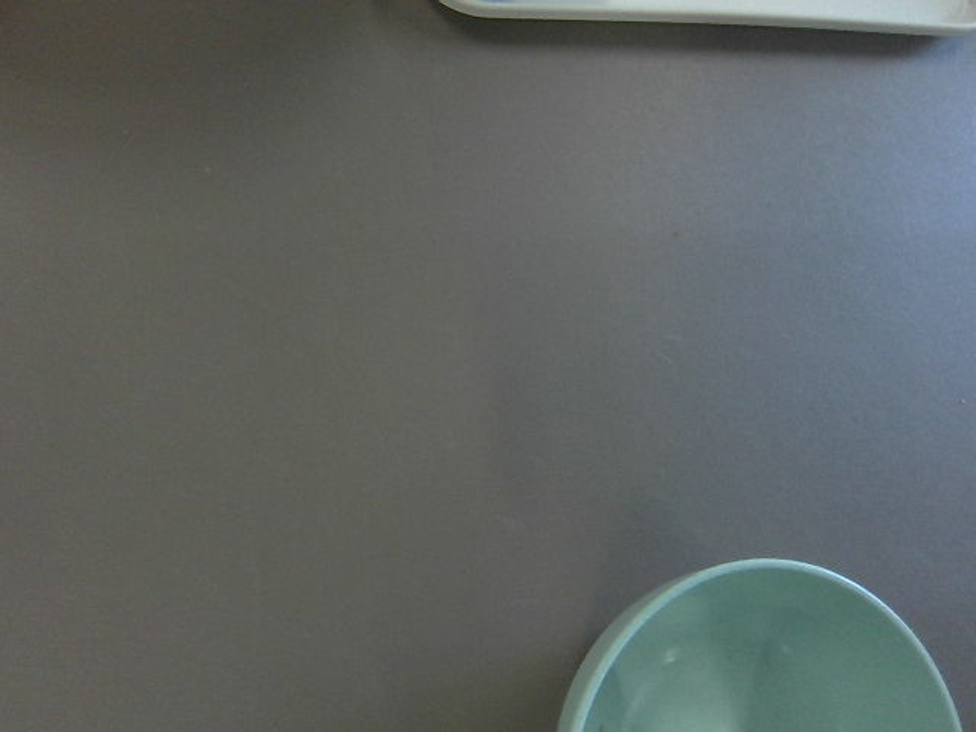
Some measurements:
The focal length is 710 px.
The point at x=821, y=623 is 0.031 metres above the table.
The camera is 0.260 metres above the table.
